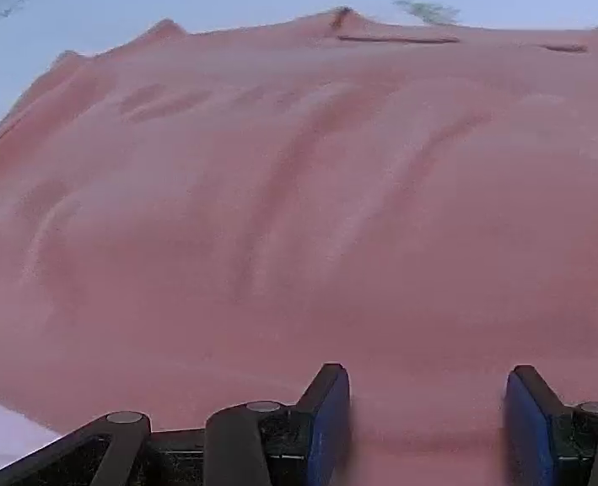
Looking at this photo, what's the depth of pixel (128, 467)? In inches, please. I'd say 3.2 inches.
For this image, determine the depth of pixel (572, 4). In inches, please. Estimated at 13.4 inches.
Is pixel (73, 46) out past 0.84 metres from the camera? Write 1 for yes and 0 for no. 0
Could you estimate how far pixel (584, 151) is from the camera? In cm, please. 24.1 centimetres from the camera.
